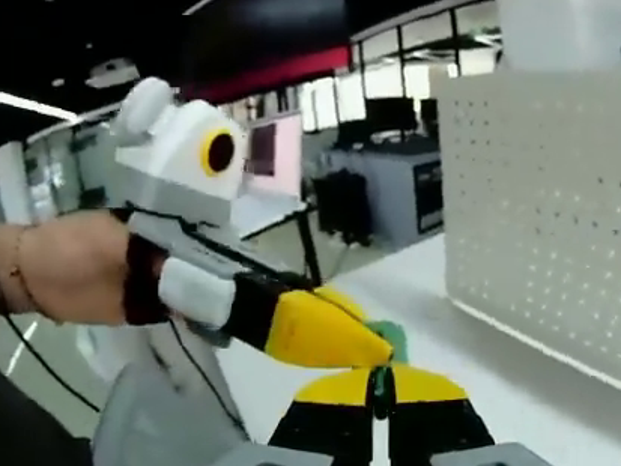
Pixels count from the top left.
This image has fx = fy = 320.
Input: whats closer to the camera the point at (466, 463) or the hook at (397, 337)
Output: The point at (466, 463)
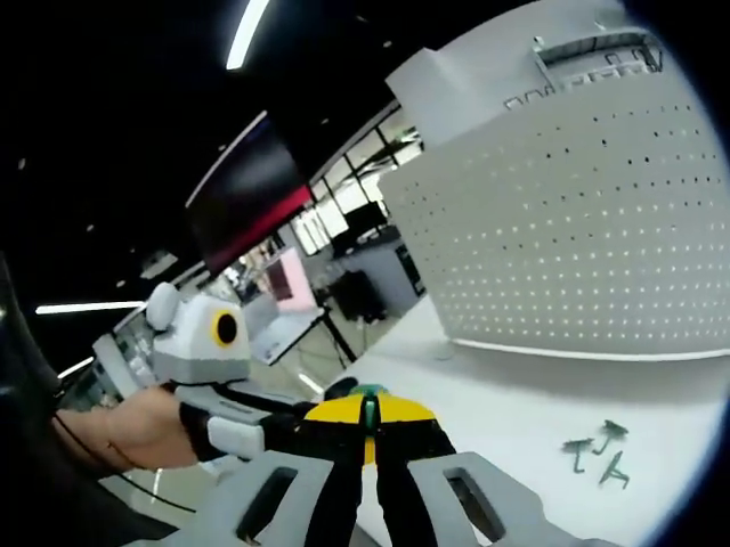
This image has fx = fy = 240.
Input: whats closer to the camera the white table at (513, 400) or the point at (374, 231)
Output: The white table at (513, 400)
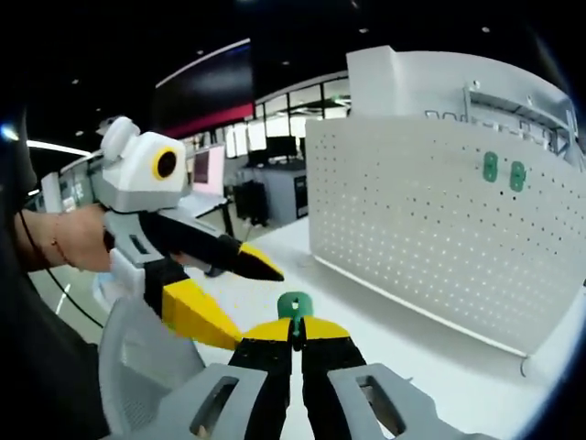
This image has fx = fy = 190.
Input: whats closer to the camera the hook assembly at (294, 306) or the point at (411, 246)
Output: The hook assembly at (294, 306)
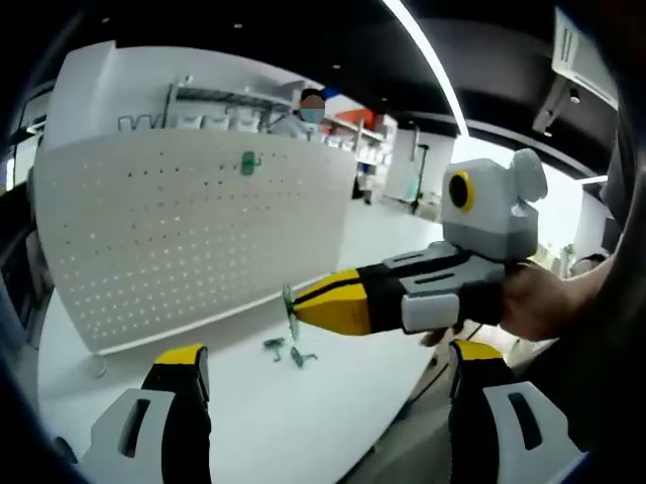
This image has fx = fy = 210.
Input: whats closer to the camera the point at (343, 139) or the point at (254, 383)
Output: The point at (254, 383)
